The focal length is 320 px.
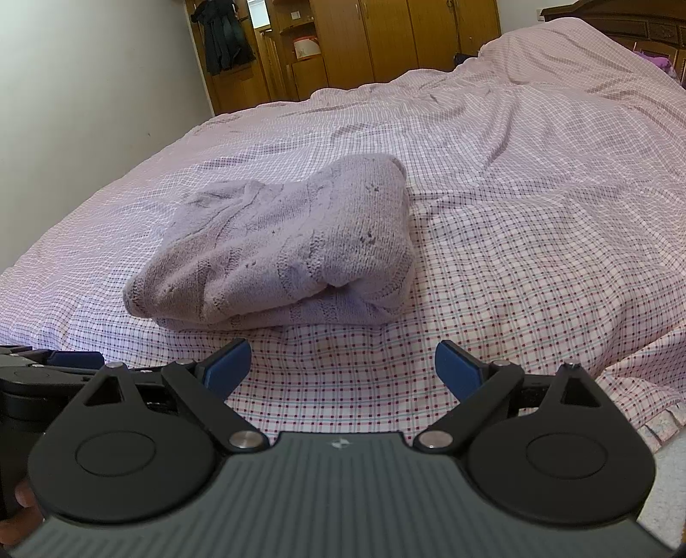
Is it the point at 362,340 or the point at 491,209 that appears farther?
the point at 491,209

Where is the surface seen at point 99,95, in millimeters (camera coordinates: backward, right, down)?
(-1576, -1774, -1255)

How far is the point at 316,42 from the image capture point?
2490mm

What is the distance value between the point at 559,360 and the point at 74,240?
0.917 metres

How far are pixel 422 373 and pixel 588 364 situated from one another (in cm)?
12.6

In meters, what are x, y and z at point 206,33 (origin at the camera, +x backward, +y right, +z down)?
(-2.398, -1.386, -2.379)

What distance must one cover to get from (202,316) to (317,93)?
5.344 feet

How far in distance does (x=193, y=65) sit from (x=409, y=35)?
226.4 cm

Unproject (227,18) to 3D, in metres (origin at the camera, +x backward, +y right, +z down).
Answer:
(-2.293, -1.128, -2.445)

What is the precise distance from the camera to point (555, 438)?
0.156ft

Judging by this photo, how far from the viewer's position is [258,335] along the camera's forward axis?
24.2 centimetres

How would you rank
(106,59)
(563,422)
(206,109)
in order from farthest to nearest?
(206,109) > (106,59) > (563,422)

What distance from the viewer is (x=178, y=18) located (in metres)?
2.292

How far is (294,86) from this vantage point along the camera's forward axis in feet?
9.350

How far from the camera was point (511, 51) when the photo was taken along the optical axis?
1.065 metres

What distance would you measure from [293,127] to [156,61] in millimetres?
2481

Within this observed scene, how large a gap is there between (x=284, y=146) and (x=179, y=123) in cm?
264.7

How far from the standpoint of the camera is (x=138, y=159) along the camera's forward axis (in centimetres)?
208.9

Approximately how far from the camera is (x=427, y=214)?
30.1 cm

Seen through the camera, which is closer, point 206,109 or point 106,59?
point 106,59

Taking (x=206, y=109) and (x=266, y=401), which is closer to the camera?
(x=266, y=401)

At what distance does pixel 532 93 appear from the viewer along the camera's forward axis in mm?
599

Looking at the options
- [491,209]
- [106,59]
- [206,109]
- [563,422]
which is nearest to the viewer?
[563,422]
